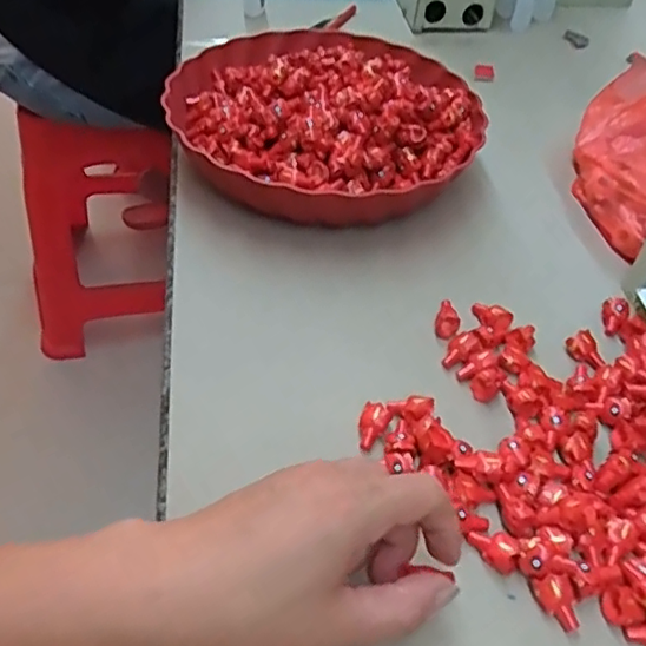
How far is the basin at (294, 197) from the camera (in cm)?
55.4
